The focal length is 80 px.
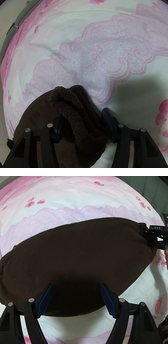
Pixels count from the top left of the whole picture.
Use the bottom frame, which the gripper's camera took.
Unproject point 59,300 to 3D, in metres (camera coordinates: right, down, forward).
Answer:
(-0.042, 0.071, 0.121)

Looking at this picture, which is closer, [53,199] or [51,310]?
[51,310]

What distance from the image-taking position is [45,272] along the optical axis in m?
0.129

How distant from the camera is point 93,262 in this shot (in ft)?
0.473

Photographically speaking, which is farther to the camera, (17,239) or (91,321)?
(17,239)

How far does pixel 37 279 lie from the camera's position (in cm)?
12.5

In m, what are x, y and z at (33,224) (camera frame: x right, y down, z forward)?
(-0.149, -0.111, 0.185)

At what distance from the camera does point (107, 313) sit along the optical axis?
16.0cm

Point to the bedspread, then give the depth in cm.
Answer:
[64,202], 21.8 cm

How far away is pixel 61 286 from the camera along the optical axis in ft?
0.415

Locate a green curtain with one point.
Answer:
(157, 189)

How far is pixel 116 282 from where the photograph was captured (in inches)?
5.56

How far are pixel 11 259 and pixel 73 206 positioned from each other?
24.0cm

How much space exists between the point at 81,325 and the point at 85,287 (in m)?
0.116

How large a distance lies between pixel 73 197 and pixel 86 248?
235 mm

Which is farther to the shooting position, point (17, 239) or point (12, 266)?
point (17, 239)

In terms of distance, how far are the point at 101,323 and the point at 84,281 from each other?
0.136 meters

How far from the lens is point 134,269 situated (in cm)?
15.7

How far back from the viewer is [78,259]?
5.58 inches
